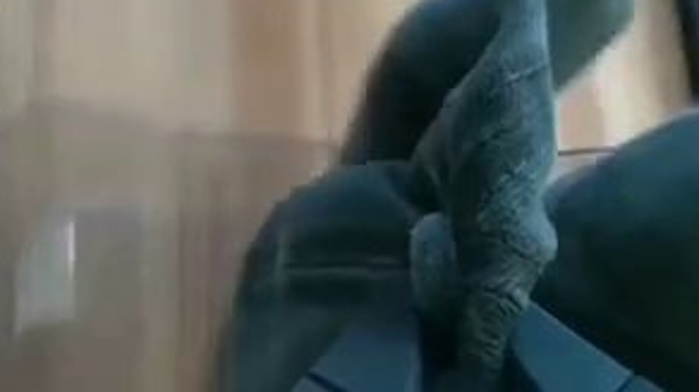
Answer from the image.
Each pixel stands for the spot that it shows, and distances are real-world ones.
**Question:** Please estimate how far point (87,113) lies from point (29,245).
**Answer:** approx. 6.1 centimeters

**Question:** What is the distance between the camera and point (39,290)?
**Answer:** approx. 32.0 centimeters

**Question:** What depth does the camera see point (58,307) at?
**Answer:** approx. 32.1 centimeters

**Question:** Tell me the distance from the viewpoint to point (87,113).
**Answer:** approx. 34.1 centimeters

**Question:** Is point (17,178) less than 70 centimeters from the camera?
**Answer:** yes

